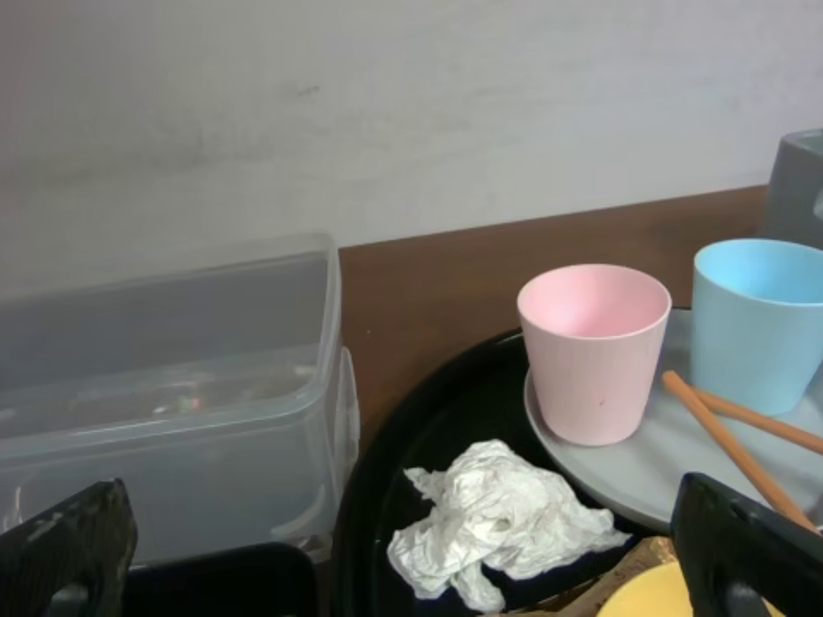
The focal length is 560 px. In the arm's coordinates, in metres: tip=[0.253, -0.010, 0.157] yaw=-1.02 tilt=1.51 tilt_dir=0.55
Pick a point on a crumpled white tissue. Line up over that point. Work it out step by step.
Crumpled white tissue: pixel (501, 518)
Spot straight below the gripper: below the picture
Gap right in the picture ~ 0.027 m
Gap up in the picture ~ 0.098 m
Picture right, in the arm's axes = (cos(yaw), sin(yaw)) = (cos(-1.02), sin(-1.02)) = (0.523, -0.852)
Picture up, in the arm's axes = (-sin(yaw), cos(yaw)) = (0.852, 0.523)
Move = gap right * picture right + gap up * picture up = 0.027 * (0.523, -0.852) + 0.098 * (0.852, 0.523) = (0.098, 0.028) m
New position = tip + move = (0.253, -0.010) + (0.098, 0.028) = (0.351, 0.018) m
Distance to move = sqrt(0.098**2 + 0.028**2) = 0.102 m
Lined up to begin with (within 0.02 m)? 0.102 >= 0.02, so no
